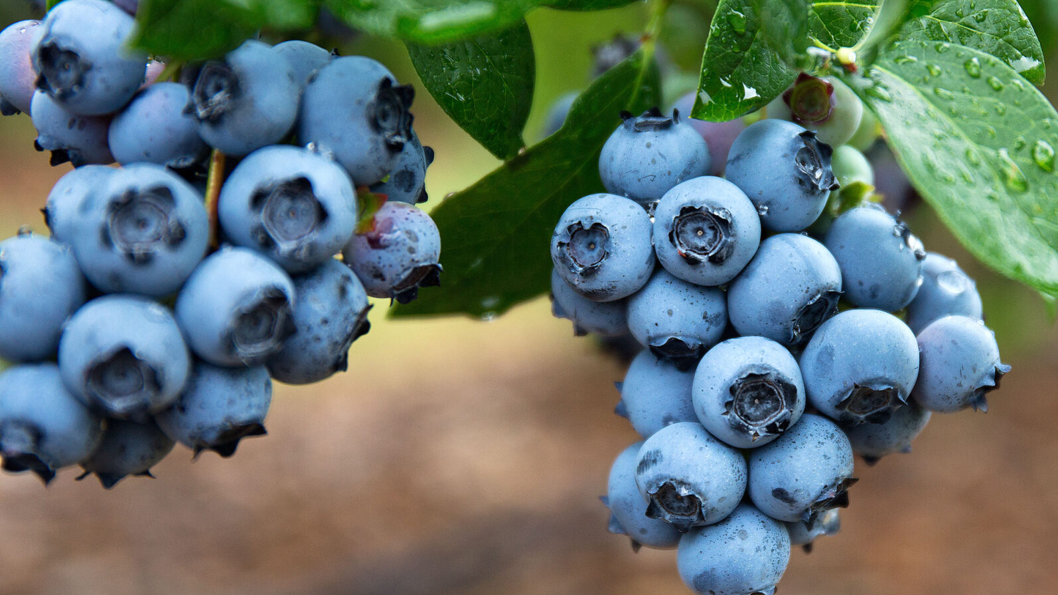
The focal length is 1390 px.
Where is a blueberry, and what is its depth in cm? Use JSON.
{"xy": [289, 207], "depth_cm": 16.4}
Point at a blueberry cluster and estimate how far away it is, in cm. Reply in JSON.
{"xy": [758, 329], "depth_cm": 18.9}
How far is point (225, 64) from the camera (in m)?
0.163
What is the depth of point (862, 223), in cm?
19.7
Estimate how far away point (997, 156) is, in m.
0.174
